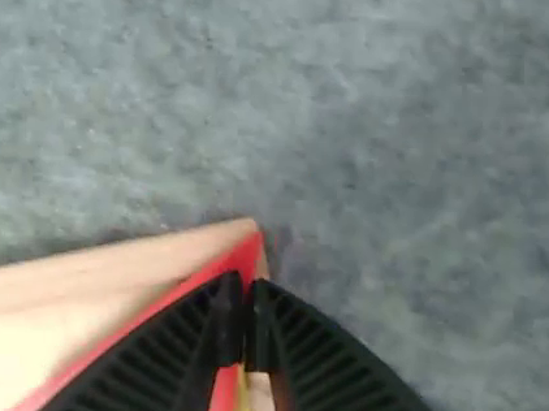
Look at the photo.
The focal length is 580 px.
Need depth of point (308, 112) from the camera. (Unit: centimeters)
Approx. 13.9 centimeters
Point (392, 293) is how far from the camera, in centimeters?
Approx. 14.1 centimeters
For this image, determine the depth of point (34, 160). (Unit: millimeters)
Approx. 140 millimeters
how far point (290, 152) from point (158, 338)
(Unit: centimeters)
Approx. 5.5 centimeters
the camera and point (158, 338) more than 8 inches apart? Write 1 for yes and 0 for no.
0
